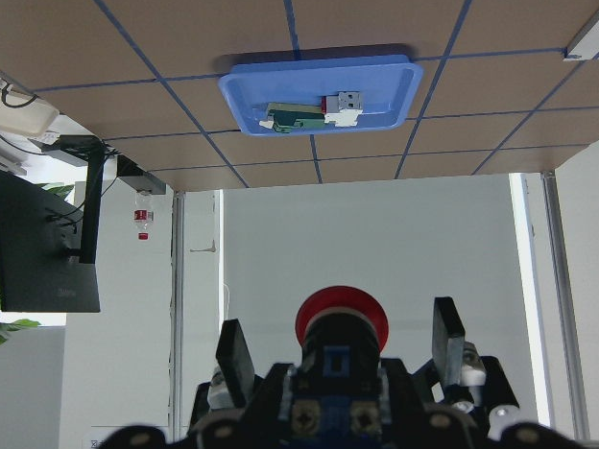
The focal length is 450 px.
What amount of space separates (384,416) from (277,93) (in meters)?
0.76

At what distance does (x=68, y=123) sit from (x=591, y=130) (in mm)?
1275

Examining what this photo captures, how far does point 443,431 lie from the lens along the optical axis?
0.11 m

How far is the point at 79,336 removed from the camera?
2505 millimetres

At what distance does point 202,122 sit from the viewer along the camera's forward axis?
3.088 feet

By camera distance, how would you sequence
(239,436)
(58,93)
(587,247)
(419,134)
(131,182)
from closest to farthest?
1. (239,436)
2. (58,93)
3. (419,134)
4. (131,182)
5. (587,247)

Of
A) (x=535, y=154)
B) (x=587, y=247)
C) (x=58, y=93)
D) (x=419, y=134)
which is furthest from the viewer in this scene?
(x=587, y=247)

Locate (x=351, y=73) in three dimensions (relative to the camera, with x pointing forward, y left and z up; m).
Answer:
(0.763, -0.089, 0.258)

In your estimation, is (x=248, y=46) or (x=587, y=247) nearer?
(x=248, y=46)

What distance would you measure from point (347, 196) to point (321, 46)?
5.930ft

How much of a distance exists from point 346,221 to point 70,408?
183.5 centimetres

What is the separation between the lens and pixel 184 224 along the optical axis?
1.46 m

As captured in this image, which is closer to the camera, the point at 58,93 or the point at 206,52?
the point at 206,52

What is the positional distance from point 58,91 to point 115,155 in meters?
0.52

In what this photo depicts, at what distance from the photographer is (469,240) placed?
2342mm

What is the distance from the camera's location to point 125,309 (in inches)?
98.19

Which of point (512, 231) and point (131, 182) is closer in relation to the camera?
point (131, 182)

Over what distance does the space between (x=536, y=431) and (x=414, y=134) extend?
3.300 feet

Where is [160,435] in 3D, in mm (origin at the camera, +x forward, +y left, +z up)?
(105, 33, -50)

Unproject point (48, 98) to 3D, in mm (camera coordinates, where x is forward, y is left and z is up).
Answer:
(813, 458, 230)

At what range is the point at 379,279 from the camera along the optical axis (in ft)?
7.83

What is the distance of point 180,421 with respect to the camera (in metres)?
1.43

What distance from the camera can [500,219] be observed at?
2.34 m
